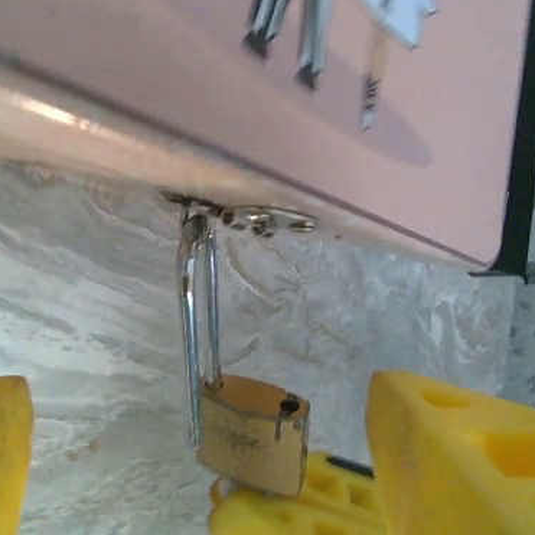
the padlock located at x=250, y=426 forward offset from the jaw tips along the tool axis - 1.4 in
the padlock located at x=250, y=426 sideways correction - Right: 0.5 in
